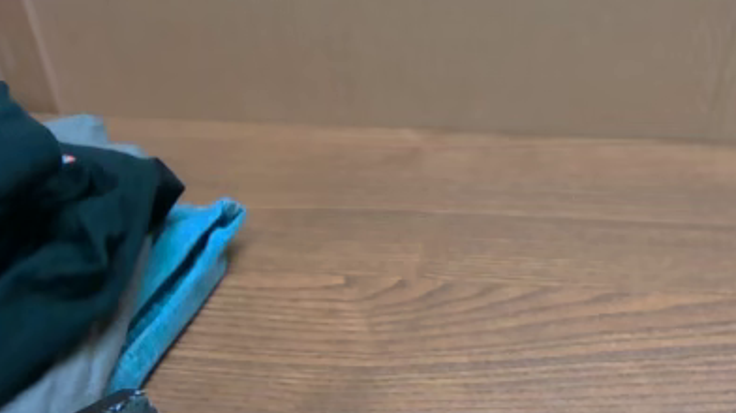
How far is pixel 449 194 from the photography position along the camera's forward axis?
504 millimetres

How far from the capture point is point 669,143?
1.878ft

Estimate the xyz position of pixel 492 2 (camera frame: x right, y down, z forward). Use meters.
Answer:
(0.115, -0.187, 0.551)

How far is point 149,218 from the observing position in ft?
1.07

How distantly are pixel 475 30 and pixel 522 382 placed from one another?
0.36 metres

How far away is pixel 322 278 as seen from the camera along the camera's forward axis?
41.2 cm

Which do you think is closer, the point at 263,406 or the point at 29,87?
the point at 263,406

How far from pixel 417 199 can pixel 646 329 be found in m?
0.21

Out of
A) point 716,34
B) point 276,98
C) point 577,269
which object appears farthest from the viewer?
point 276,98

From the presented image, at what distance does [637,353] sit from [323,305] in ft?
0.62

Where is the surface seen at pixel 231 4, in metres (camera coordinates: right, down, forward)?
(-0.125, -0.189, 0.594)

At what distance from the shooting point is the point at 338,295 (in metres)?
0.40

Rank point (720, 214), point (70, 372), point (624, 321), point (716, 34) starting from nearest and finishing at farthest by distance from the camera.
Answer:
1. point (70, 372)
2. point (624, 321)
3. point (720, 214)
4. point (716, 34)

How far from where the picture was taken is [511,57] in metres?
0.57

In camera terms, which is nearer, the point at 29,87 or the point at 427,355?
the point at 427,355

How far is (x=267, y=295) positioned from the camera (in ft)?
1.31

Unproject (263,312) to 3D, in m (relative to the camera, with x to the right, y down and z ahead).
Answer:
(-0.063, 0.065, 0.387)

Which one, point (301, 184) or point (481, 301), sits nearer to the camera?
point (481, 301)

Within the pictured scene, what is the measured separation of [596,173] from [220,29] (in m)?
0.38

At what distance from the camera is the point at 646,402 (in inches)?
11.87

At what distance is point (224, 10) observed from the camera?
1.959 feet

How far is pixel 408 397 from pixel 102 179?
0.613 ft

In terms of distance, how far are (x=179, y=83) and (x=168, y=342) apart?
35.9cm
